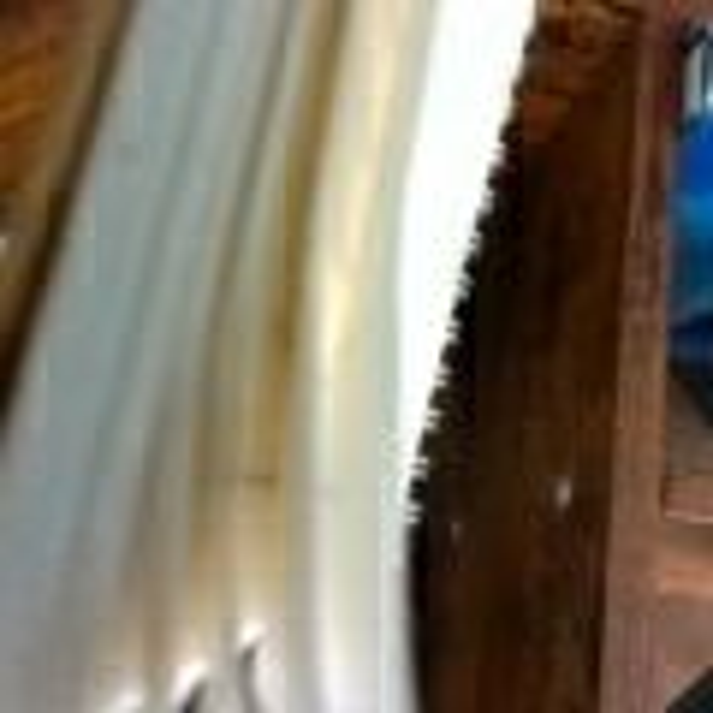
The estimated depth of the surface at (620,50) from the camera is 25.4 cm.
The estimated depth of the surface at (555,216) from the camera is 28.5 cm.
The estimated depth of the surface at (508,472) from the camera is 29.7 cm.
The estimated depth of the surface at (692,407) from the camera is 38.5 cm.
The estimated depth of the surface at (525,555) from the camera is 27.2 cm.
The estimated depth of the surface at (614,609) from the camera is 21.5 cm.
